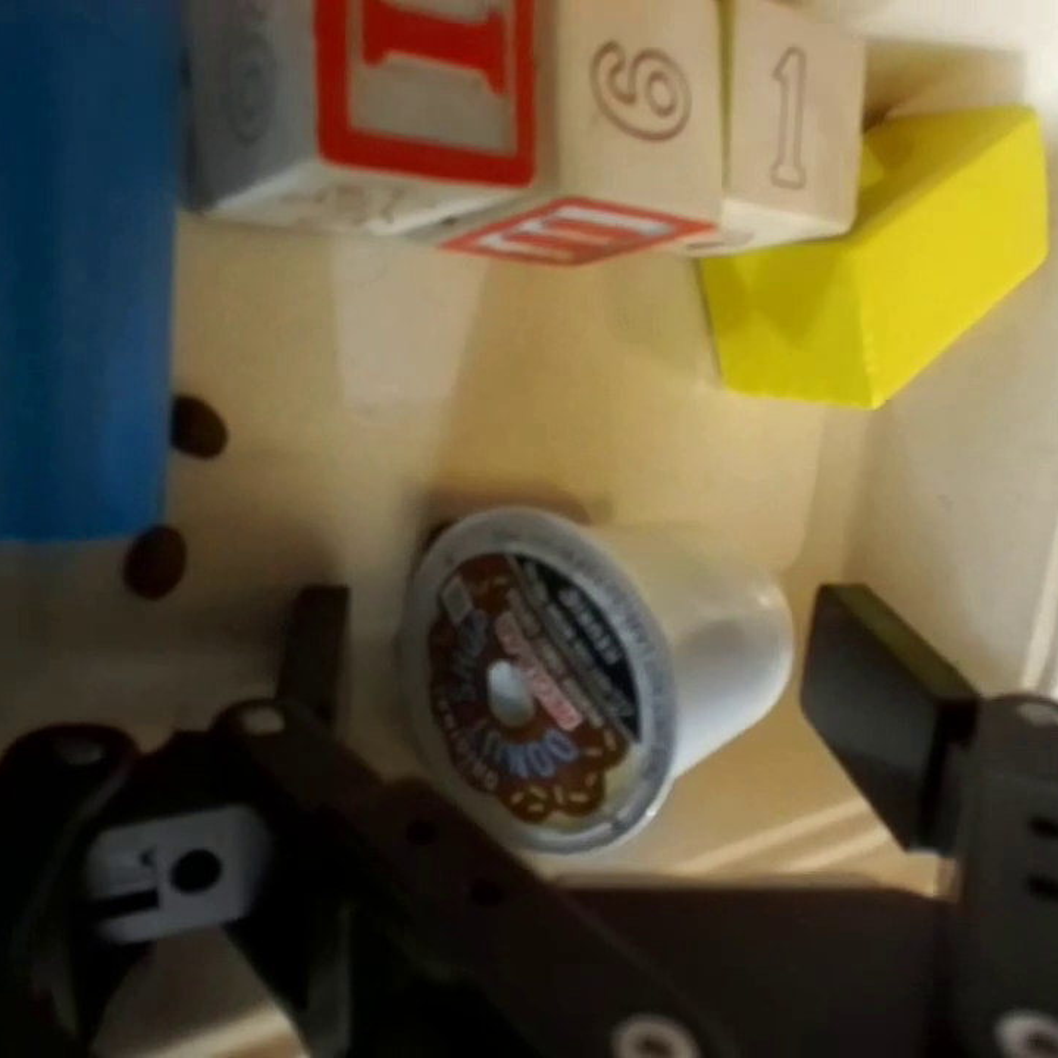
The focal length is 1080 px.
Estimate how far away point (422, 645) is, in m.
0.16
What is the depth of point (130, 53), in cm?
10.8
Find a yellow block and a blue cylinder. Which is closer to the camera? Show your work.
Yellow block: pixel (842, 310), depth ~ 17.3 cm
Blue cylinder: pixel (25, 85), depth ~ 10.3 cm
Compare the depths: 10.3 < 17.3
Closer to the camera: blue cylinder
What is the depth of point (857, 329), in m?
0.17
